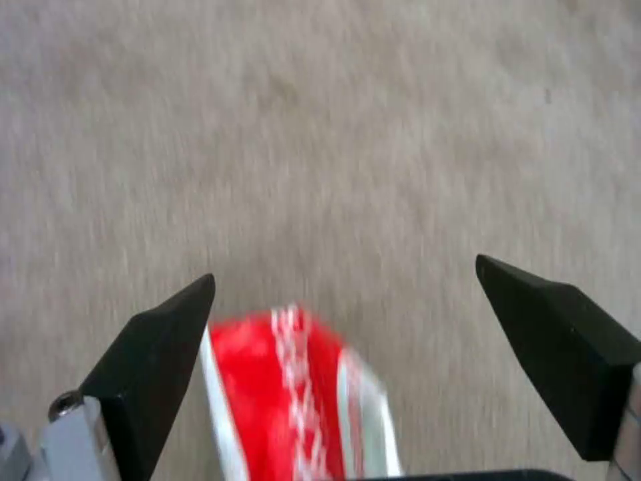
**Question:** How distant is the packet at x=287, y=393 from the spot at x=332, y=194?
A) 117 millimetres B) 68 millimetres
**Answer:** A)

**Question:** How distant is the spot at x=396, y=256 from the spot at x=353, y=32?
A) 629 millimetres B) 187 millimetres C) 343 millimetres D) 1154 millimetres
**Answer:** B)

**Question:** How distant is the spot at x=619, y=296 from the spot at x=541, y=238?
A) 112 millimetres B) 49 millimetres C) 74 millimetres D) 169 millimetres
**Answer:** C)

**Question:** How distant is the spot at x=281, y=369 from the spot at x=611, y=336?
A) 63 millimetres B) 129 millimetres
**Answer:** B)

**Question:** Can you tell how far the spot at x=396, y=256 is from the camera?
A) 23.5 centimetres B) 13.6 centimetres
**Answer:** A)

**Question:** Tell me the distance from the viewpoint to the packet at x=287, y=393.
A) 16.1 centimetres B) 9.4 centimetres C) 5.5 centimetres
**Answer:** A)

